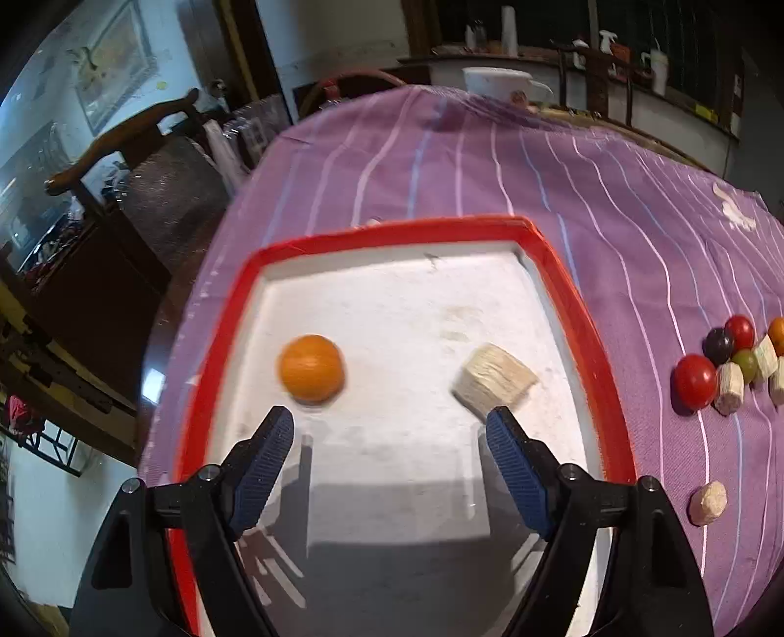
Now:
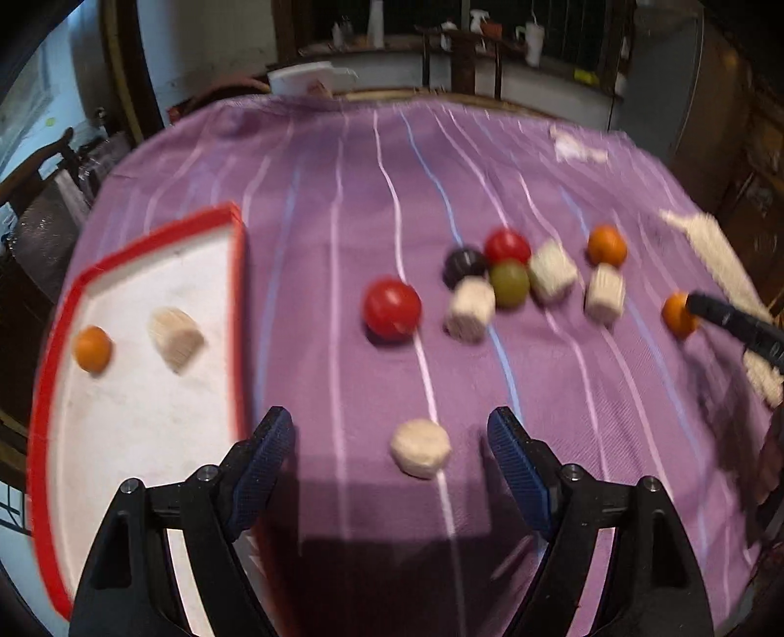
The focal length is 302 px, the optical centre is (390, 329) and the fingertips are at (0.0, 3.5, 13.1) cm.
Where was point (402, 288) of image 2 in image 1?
[710, 368]
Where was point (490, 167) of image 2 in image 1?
[704, 234]
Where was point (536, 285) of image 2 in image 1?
[758, 373]
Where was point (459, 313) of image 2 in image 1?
[731, 394]
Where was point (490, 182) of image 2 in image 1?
[709, 252]
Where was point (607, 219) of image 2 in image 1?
[776, 308]
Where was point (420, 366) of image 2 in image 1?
[702, 435]
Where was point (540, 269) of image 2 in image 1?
[761, 360]
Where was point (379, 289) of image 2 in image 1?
[695, 366]
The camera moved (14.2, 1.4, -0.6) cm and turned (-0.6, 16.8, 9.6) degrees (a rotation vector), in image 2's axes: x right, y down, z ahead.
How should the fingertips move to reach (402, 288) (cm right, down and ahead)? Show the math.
Same point in image 1: (710, 368)
Lens distortion: too large to triangulate
Depth ≈ 14.9 cm
Right of the camera = (x - centre x) * depth / focal length = (402 - 390) * 14.9 / 302 = 0.6 cm
Down from the camera = (y - centre y) * depth / focal length = (288 - 329) * 14.9 / 302 = -2.0 cm
From the fingertips = (right, down, depth) - fingertips = (0.6, -2.0, 14.9) - (0.0, 3.5, 13.1) = (0.6, -5.5, 1.8) cm
Between the fingers? no
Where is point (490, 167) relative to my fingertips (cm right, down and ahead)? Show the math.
Same point in image 1: (704, 234)
Lens distortion: too large to triangulate
Depth ≈ 25.2 cm
Right of the camera ≈ 9.7 cm
Down from the camera ≈ -15.7 cm
From the fingertips = (right, down, depth) - fingertips = (9.7, -15.7, 25.2) - (0.0, 3.5, 13.1) = (9.7, -19.2, 12.1) cm
Between the fingers? no
